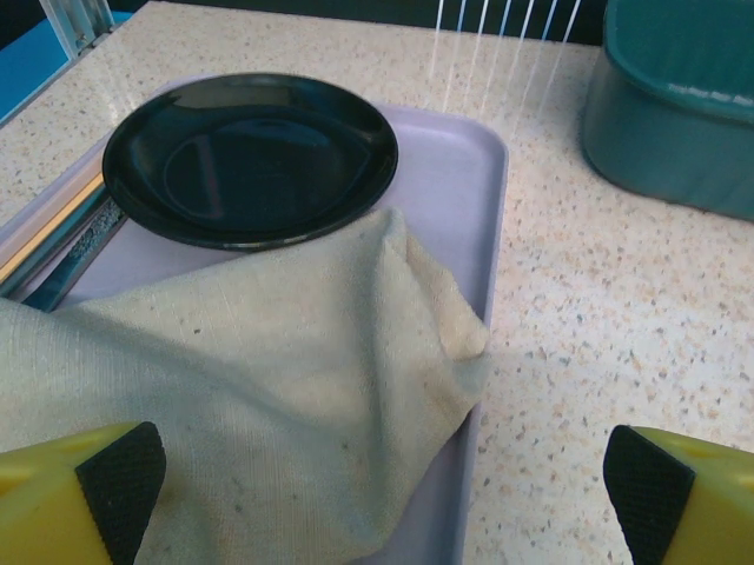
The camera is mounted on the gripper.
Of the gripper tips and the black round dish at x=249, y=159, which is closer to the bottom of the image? The gripper tips are nearer the bottom of the image than the black round dish at x=249, y=159.
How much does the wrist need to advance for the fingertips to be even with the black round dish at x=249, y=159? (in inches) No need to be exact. 7 inches more.
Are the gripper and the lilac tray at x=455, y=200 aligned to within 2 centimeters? No
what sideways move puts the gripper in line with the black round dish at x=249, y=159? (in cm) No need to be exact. About 7 centimeters left, I think.
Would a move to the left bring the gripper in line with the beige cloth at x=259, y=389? Yes
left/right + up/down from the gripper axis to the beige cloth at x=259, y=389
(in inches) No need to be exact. Go 2 inches left and 1 inch down.
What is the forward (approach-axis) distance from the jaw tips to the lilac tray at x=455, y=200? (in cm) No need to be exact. 17 centimeters forward.
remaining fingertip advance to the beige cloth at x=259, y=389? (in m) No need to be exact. About 0.05 meters.
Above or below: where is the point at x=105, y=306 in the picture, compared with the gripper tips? In the picture, the point at x=105, y=306 is above the gripper tips.
